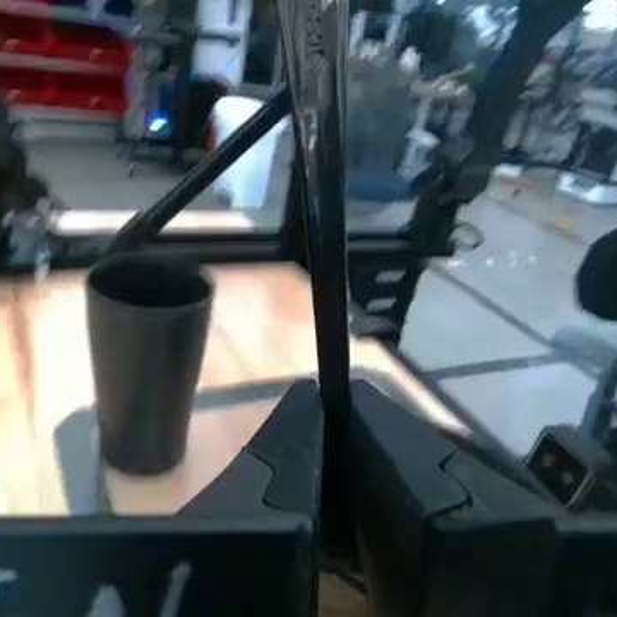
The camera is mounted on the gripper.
> Determine the physical width of the cup. (Unit: centimeters)
I'd put it at 6.5 cm.
